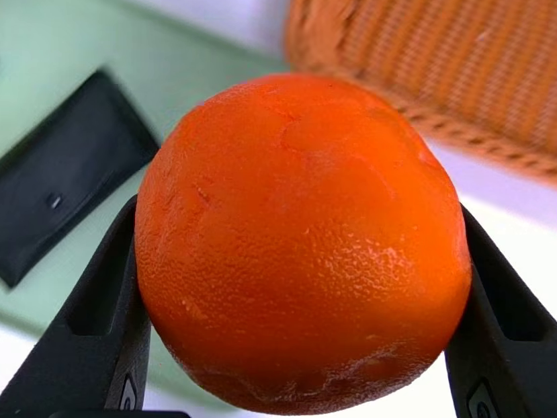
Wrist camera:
Suppose someone pokes the bare green tray at pixel (60, 29) so it slides left in the picture; does it go toward the centre or away from the centre of the frame?
away from the centre
To centre the long black pouch by extending the frame, which side should I extend, right or left?
left
Suppose the image were accidentally flipped horizontally. Would the orange at pixel (305, 263) then show up to the right or left of the long black pouch?
left
If you stood in front of the camera looking at it, would the bare green tray at pixel (60, 29) be on your left?
no
In a coordinate system for this image where y increases upward, would the long black pouch get a lower y value than the orange at pixel (305, 263)?
no
